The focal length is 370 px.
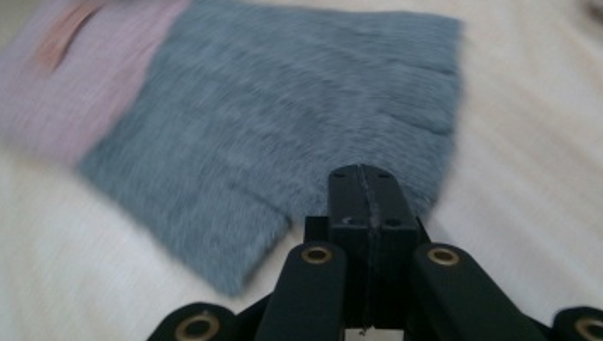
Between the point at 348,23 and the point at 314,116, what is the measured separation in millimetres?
53

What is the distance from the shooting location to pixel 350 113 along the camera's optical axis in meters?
0.112

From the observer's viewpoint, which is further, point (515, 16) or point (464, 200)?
point (515, 16)

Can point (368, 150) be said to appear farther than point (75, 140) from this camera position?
No

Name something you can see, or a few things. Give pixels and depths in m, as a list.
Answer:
- grey knit (285, 123): 0.110 m

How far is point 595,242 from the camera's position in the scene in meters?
0.108

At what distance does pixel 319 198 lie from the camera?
9.8 centimetres

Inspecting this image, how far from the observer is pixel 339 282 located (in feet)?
0.206

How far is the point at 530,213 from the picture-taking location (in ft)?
0.370

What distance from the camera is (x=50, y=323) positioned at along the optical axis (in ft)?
0.379

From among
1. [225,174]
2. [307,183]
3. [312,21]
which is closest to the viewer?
[307,183]

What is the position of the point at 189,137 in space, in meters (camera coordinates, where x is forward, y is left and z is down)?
(0.129, 0.038, -0.011)

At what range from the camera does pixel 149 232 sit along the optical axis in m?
0.122

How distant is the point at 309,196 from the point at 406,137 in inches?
1.78

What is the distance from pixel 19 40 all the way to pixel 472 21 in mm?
183

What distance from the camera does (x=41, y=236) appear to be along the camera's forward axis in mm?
126

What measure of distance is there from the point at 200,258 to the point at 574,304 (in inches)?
4.43

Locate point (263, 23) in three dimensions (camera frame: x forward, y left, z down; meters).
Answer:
(0.146, 0.015, -0.058)
